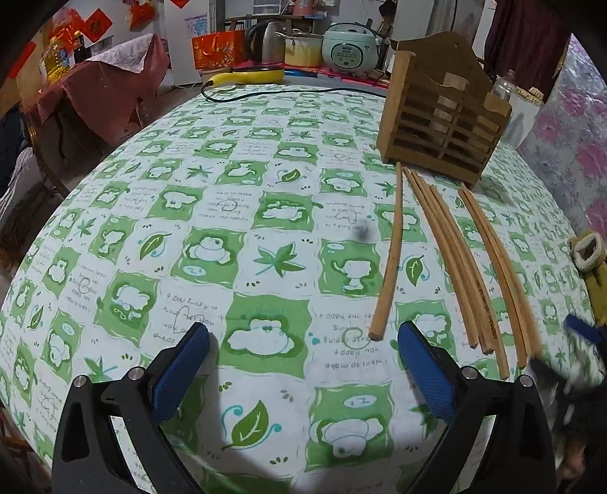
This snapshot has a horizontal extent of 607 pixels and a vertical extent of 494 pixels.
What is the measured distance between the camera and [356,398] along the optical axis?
99mm

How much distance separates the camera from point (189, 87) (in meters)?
1.75

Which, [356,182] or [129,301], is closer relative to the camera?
[129,301]

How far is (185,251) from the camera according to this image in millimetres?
141

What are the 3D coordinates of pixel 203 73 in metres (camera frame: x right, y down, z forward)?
(-0.822, -1.494, 1.306)

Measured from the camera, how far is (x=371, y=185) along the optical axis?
21.1 centimetres

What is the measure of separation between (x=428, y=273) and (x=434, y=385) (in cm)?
10.0

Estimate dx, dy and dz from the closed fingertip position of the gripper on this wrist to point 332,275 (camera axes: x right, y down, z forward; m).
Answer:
(0.017, -0.024, 0.013)

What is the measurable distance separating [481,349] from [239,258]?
178 millimetres

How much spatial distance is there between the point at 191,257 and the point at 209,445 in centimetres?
11.2

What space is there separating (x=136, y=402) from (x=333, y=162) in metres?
0.24

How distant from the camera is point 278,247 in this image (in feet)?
0.50

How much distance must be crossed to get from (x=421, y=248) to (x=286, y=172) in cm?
13.6

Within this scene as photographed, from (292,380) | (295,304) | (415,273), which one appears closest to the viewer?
(292,380)

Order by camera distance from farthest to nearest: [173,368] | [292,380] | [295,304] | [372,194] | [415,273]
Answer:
[372,194] → [415,273] → [295,304] → [292,380] → [173,368]

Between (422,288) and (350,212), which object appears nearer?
(422,288)

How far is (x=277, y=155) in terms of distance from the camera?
8.85 inches

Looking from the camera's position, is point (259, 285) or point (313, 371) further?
point (259, 285)

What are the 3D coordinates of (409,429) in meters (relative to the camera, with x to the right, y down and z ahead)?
(0.054, 0.089, 0.088)

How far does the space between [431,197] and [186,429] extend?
27.2cm

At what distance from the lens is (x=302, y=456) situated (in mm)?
79

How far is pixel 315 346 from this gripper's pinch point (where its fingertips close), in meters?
0.02

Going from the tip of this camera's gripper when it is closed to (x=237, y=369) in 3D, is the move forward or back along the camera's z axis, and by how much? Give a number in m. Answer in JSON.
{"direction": "back", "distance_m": 0.028}

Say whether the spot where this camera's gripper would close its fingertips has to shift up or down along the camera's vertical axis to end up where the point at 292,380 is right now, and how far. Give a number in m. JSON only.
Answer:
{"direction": "down", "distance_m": 0.024}

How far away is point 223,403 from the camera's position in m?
0.09

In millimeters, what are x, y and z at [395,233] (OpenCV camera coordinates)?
(71, -20, 171)

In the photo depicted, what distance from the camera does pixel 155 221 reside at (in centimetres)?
15.5
